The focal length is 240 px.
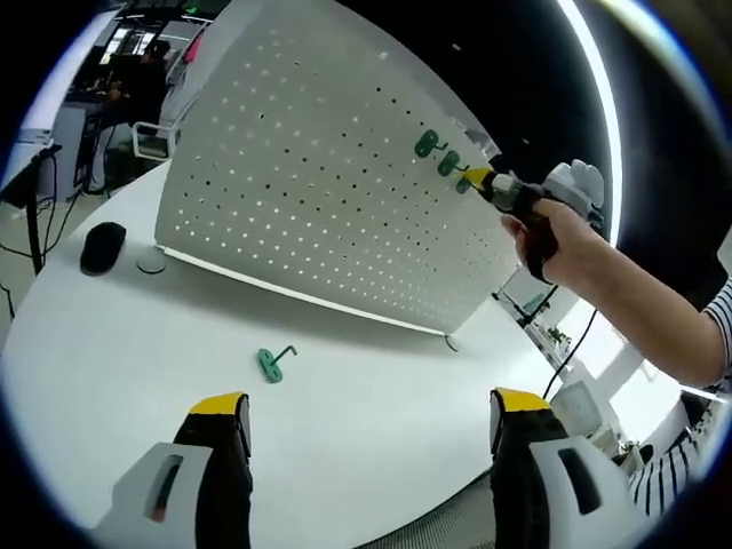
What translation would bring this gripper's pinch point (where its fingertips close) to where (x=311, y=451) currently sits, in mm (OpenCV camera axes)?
(-57, 127, 80)

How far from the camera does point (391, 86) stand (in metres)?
0.23

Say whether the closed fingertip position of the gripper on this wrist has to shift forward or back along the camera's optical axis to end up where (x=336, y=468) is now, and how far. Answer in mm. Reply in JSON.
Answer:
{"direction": "forward", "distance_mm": 77}

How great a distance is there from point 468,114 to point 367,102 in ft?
11.21

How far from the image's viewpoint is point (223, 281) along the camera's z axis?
31.5 cm

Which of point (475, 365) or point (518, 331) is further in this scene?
point (518, 331)

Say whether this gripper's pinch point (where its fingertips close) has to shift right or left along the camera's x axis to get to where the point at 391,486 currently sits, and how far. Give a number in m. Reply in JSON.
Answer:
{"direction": "right", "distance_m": 0.031}

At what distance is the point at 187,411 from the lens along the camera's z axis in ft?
0.51

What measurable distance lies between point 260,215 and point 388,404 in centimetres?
32.3

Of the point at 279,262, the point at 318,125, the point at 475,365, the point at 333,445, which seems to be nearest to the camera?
the point at 333,445

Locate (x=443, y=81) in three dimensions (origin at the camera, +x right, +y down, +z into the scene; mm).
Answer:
(957, -2543, 2185)

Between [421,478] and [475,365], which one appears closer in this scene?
[421,478]

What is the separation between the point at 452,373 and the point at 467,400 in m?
0.08

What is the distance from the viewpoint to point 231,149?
0.23 metres

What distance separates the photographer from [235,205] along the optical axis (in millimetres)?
272

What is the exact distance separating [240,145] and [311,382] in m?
0.31

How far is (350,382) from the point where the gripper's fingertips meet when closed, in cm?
21.7

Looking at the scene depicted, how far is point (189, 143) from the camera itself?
19.8cm

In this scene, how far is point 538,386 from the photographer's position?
830mm

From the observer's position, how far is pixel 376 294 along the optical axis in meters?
0.45

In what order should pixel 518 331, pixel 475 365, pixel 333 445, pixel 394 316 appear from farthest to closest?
pixel 518 331 → pixel 475 365 → pixel 394 316 → pixel 333 445

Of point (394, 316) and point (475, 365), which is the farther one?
point (475, 365)

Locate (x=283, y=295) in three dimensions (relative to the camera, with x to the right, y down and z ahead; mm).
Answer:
(-139, 23, 380)

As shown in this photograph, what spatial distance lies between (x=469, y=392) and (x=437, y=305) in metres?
0.22

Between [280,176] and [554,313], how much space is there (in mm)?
5677

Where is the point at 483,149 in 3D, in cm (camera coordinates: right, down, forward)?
(134.6, -154.7, 229.1)

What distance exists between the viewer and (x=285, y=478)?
16.2 centimetres
